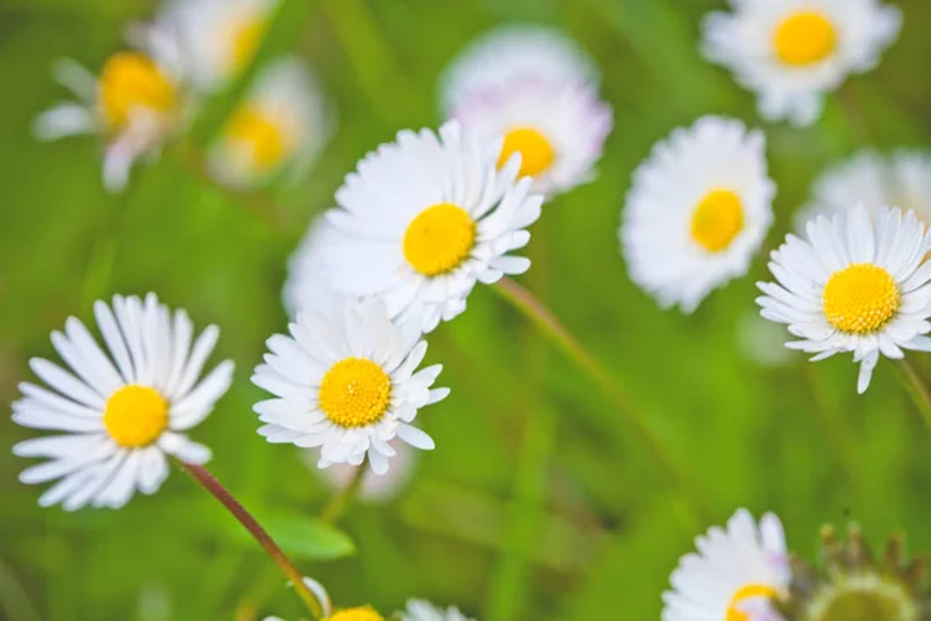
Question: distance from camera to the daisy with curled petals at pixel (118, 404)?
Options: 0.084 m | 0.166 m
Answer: 0.166 m

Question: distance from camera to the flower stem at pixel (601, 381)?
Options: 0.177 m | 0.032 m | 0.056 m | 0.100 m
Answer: 0.177 m

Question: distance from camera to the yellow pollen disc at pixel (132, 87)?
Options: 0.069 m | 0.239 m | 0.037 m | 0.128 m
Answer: 0.239 m

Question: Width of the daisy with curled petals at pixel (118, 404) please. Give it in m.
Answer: 0.021 m.

